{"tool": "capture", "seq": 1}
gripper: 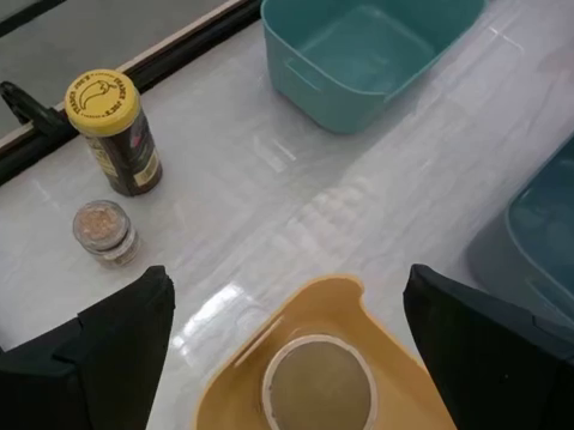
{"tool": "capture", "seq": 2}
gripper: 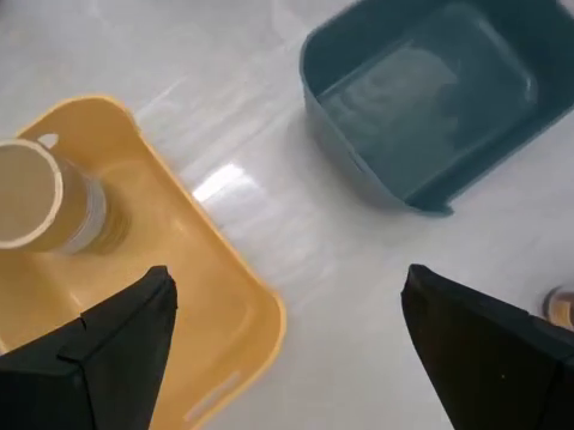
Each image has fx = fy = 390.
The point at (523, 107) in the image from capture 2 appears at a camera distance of 33.6 centimetres.
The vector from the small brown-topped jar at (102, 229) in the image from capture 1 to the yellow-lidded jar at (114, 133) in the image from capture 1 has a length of 7.0 centimetres.
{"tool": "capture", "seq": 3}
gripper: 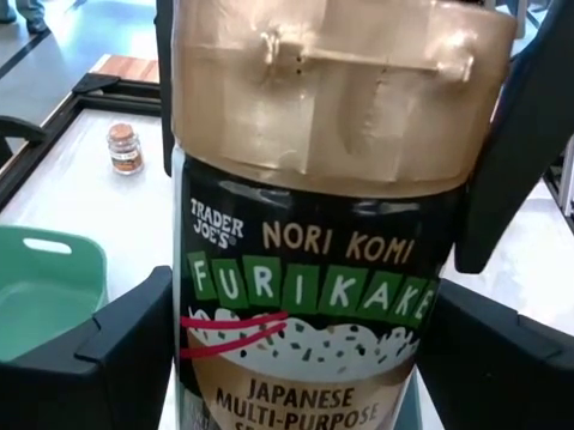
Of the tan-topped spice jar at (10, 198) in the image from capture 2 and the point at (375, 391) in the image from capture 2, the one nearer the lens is the tan-topped spice jar at (10, 198) in the image from capture 2.
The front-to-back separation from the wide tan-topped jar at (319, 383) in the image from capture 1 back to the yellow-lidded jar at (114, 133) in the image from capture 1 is 6.3 centimetres.
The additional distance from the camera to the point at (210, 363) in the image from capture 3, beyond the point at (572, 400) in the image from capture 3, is 2.2 centimetres.
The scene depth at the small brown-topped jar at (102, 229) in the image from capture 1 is 27.4 centimetres.
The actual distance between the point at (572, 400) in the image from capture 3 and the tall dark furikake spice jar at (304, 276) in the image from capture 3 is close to 4.0 centimetres.
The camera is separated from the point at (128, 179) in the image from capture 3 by 50.4 centimetres.
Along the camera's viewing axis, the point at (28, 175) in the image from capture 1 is 33.9 centimetres out.
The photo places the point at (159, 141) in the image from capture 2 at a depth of 31.5 centimetres.
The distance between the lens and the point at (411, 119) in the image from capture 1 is 42.3 centimetres.
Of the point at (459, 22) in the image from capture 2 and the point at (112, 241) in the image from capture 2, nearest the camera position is the point at (112, 241) in the image from capture 2.
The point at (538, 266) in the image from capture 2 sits 32.9 centimetres from the camera.
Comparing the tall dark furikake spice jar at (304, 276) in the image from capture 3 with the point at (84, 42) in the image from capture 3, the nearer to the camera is the tall dark furikake spice jar at (304, 276) in the image from capture 3.
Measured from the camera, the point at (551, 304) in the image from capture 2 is 31.6 centimetres away.
